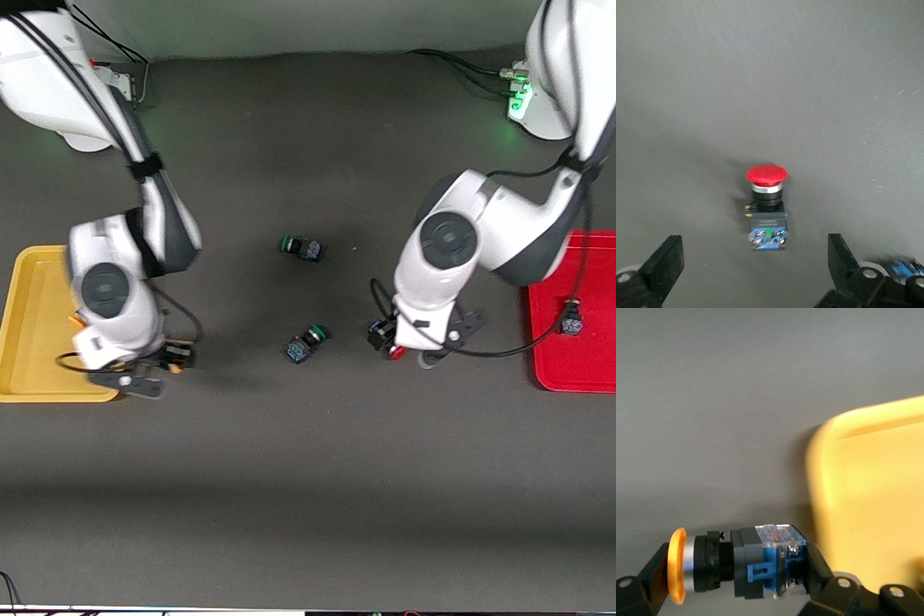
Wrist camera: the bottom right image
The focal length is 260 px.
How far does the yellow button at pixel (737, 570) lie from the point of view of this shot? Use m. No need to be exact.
0.13 m
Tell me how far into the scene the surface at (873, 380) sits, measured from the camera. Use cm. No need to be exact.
23 cm
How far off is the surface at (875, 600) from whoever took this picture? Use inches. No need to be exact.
4 in
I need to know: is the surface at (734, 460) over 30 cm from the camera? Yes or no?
No
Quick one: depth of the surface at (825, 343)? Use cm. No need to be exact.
22 cm
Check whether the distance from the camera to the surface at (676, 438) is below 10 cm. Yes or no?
No
